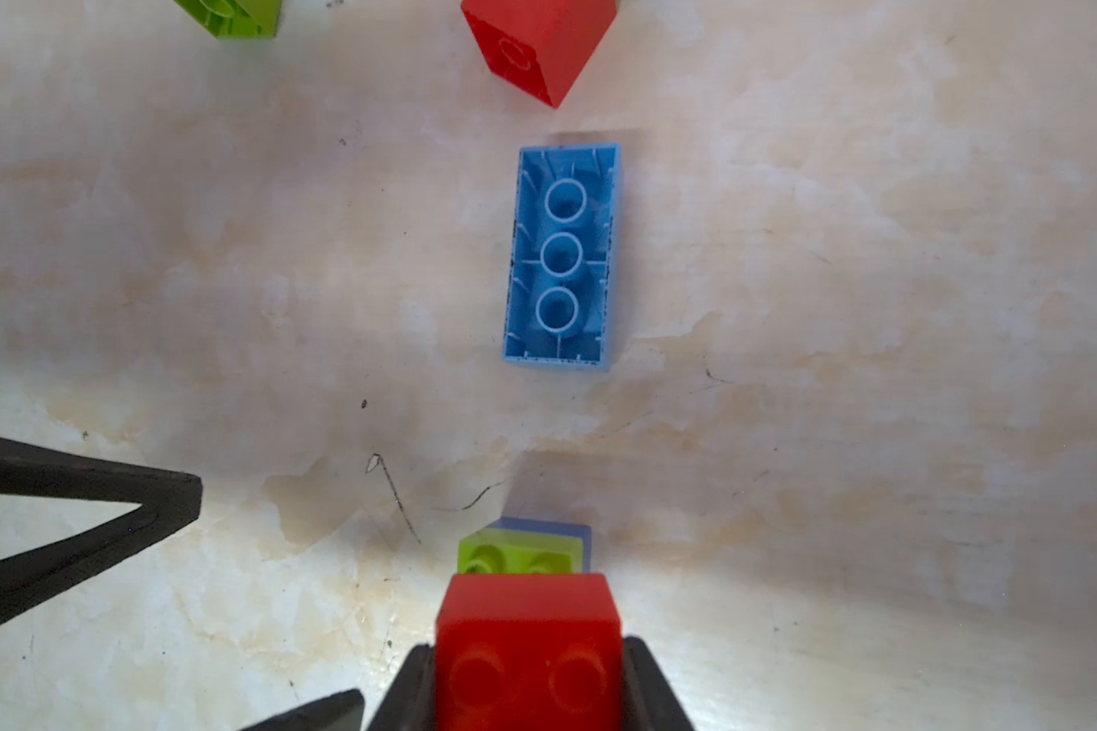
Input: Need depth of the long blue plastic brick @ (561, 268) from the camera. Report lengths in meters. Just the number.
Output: 0.167
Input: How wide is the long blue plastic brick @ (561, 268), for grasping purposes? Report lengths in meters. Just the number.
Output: 0.033
